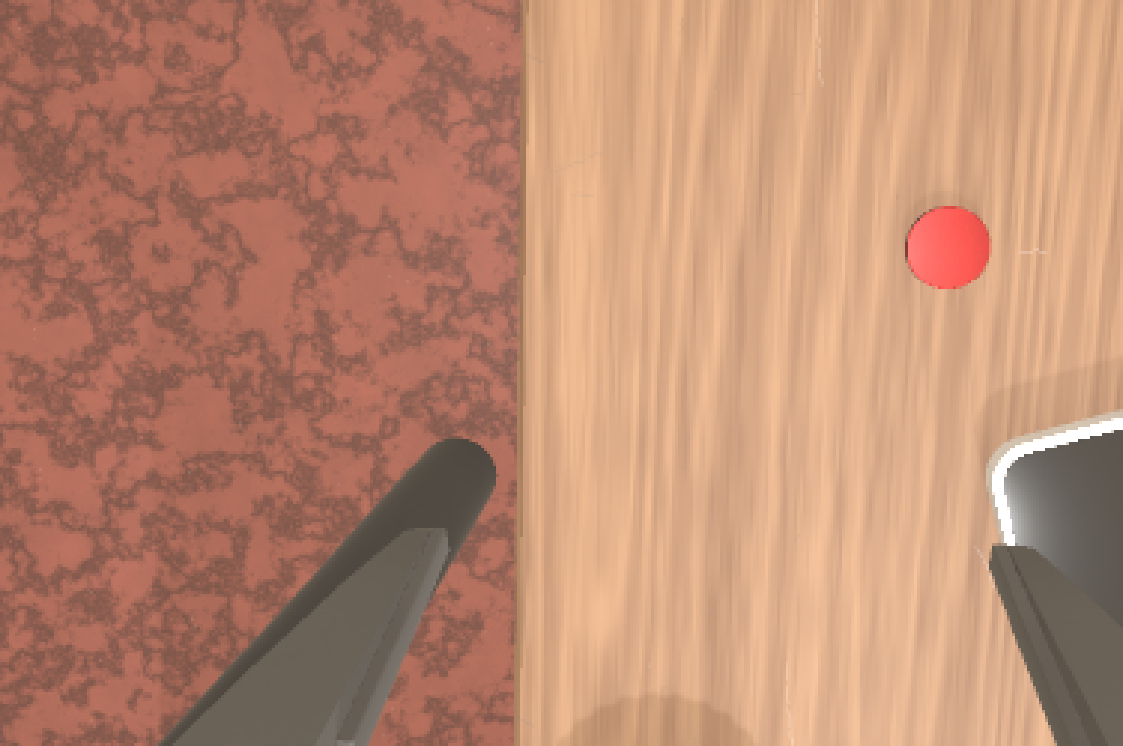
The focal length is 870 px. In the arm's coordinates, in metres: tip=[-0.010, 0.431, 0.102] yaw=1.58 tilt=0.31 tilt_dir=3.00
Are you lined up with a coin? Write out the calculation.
Coin: pixel (948, 246)
Where the gripper would land: (700, 400)
Gap right in the picture ≈ 0.060 m
Gap up in the picture ≈ 0.040 m
Picture right, in the arm's axes = (cos(yaw), sin(yaw)) = (cos(1.58), sin(1.58)) = (-0.009, 1.000)
Picture up, in the arm's axes = (-sin(yaw), cos(yaw)) = (-1.000, -0.009)
Move = gap right × picture right + gap up × picture up = 0.060 × (-0.009, 1.000) + 0.040 × (-1.000, -0.009) = (-0.041, 0.060) m
New position = tip + move = (-0.010, 0.431) + (-0.041, 0.060) = (-0.051, 0.491) m
Distance to move = √((-0.041)² + 0.060²) = 0.073 m
Lined up (within 0.02 m)? 0.073 ≥ 0.02, so no
